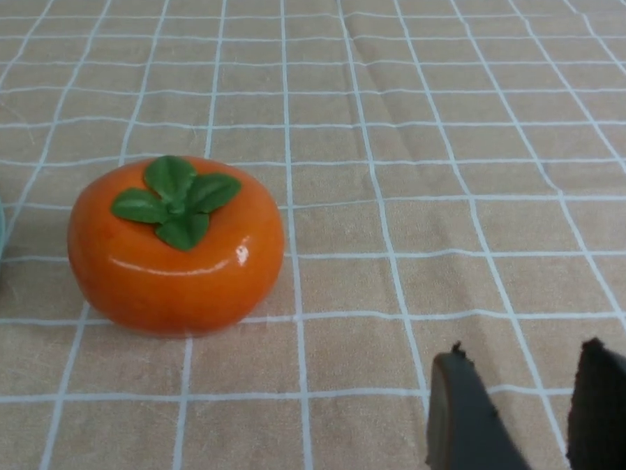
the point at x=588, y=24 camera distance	50.8 centimetres
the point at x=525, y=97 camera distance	42.6 centimetres
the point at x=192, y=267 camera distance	23.2 centimetres
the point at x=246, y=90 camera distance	42.6 centimetres
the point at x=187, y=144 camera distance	37.7 centimetres
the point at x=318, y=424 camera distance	24.1 centimetres
